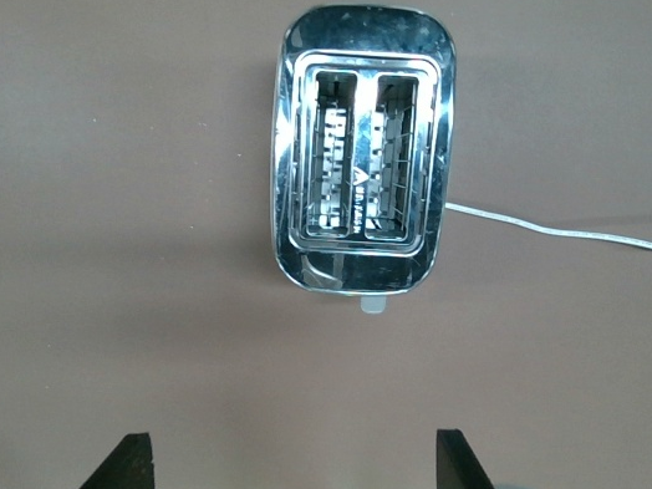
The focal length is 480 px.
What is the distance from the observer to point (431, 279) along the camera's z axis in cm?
61.8

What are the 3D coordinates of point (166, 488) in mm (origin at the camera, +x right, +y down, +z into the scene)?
(-230, 352, 675)

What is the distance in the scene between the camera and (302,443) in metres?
0.661

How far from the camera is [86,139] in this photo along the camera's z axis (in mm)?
591

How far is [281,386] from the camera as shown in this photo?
2.122 feet

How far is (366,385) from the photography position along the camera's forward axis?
2.115 ft

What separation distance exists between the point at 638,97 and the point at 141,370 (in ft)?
2.353

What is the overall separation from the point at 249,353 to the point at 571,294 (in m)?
0.429

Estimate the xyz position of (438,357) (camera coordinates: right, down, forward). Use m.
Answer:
(0.150, 0.151, 0.636)

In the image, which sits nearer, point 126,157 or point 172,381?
point 126,157

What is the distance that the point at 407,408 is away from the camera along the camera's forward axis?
0.649 meters

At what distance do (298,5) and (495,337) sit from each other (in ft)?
1.574

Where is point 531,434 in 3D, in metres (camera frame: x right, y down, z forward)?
(0.285, 0.264, 0.652)

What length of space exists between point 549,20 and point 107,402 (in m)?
0.743

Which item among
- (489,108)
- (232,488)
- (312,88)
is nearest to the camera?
(312,88)

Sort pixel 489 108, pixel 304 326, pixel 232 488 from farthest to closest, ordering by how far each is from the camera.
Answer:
pixel 232 488 > pixel 304 326 > pixel 489 108

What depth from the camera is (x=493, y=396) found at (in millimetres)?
644

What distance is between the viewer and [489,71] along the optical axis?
1.888 feet

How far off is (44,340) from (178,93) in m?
0.373

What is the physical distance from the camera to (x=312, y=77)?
412mm

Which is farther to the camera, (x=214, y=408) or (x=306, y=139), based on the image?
(x=214, y=408)

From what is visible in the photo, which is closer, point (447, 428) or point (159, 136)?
point (159, 136)

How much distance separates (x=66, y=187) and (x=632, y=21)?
70.5cm
